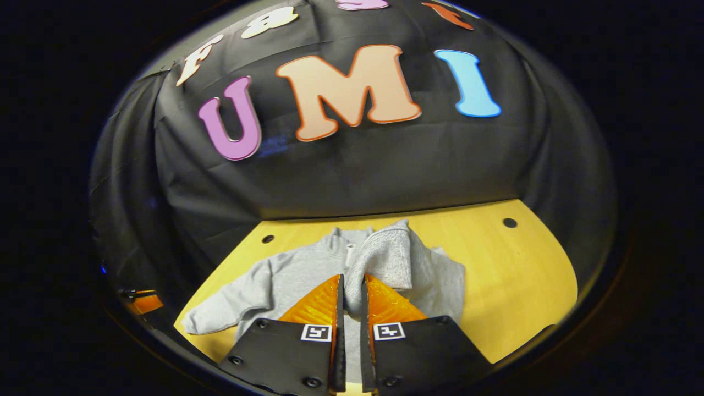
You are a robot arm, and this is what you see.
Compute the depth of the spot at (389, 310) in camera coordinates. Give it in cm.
8 centimetres
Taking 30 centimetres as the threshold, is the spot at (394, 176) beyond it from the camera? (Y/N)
Y
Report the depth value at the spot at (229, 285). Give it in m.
0.37 metres
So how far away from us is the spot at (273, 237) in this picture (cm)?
60 centimetres
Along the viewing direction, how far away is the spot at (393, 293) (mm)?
105 millimetres
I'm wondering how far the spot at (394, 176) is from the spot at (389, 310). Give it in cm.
49 centimetres
